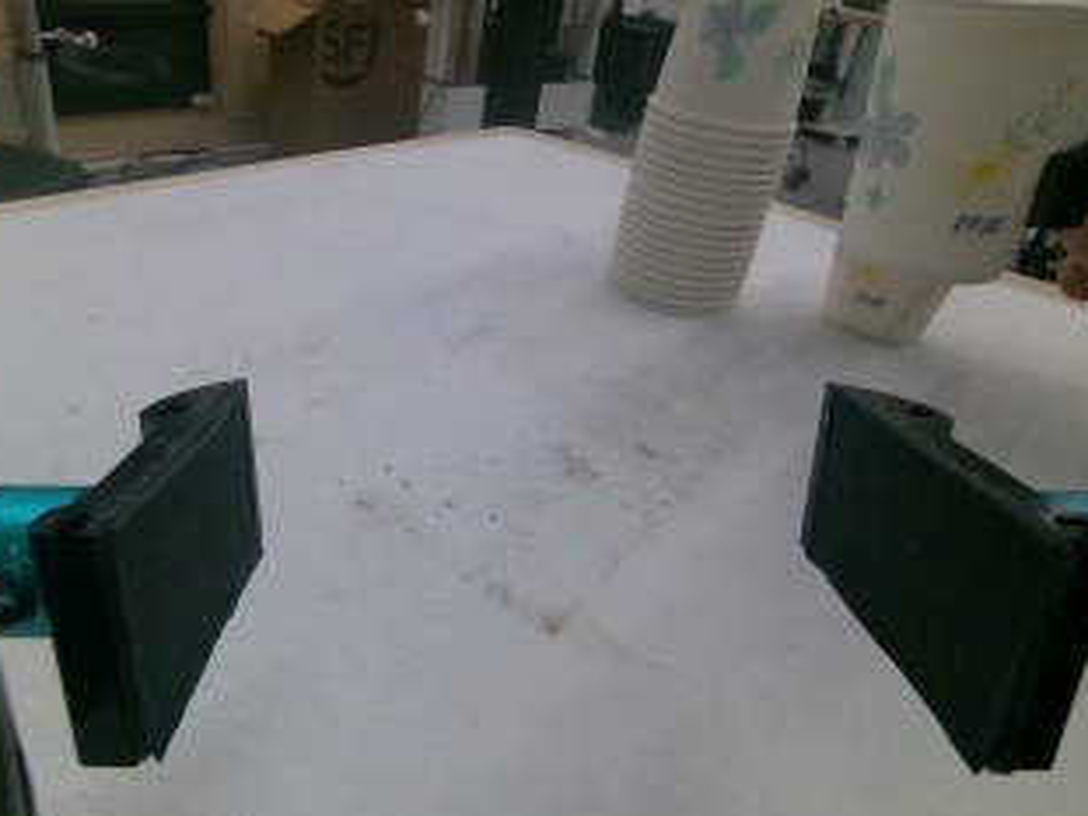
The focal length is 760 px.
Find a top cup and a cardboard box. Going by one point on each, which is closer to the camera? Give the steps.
Top cup: pixel (736, 64), depth ≈ 33.2 cm
Cardboard box: pixel (344, 43), depth ≈ 244.4 cm
Compare the depths: 33.2 < 244.4
Closer to the camera: top cup
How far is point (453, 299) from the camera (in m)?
0.37
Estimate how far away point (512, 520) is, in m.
0.24
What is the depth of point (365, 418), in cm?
27.5
